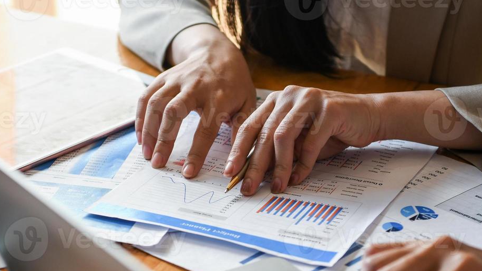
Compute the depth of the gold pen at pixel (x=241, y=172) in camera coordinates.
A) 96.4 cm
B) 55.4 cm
A
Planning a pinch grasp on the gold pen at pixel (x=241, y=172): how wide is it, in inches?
0.3 in
